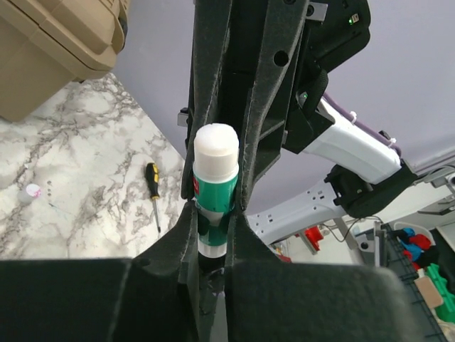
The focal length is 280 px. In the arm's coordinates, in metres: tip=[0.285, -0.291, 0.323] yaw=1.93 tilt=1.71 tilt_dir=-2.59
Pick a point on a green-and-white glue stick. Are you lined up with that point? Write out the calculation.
Green-and-white glue stick: pixel (215, 167)
Where the gripper would land if lowered vertically: (217, 209)
Error right in the picture ≈ -0.032 m
Error up in the picture ≈ -0.020 m, after correcting for the viewing angle (in raw pixels, the point is above the landing spot)
Picture right, in the arm's axes = (cos(yaw), sin(yaw)) = (cos(1.93), sin(1.93)) = (-0.352, 0.936)
Picture up, in the arm's axes = (-sin(yaw), cos(yaw)) = (-0.936, -0.352)
Move = error right × picture right + error up × picture up = -0.032 × (-0.352, 0.936) + (-0.020) × (-0.936, -0.352) = (0.030, -0.023) m
Target = tip + move = (0.285, -0.291) + (0.030, -0.023) = (0.315, -0.314) m
Length of the move = √(0.030² + (-0.023)²) = 0.038 m
Lined up (within 0.02 m)? 0.038 ≥ 0.02, so no
